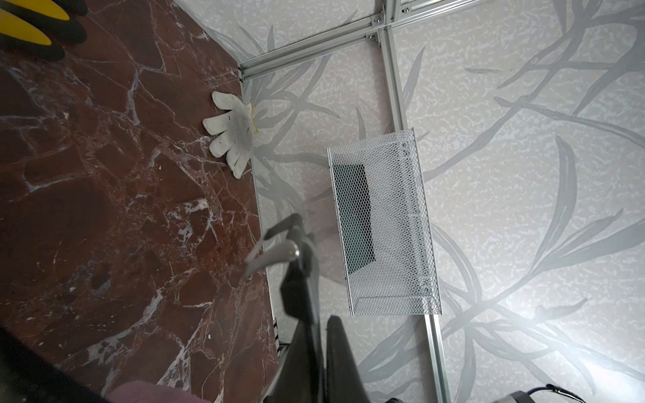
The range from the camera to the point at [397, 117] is 533 mm.
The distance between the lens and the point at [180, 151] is 356 mm.
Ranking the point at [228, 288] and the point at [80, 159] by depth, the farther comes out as the point at [228, 288].
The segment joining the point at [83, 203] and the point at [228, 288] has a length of 249 mm.
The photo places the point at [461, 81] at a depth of 526 mm.
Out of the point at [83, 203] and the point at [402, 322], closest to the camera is the point at [83, 203].
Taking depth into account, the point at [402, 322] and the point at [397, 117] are 469 mm apart.
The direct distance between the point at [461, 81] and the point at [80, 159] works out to 681 mm.
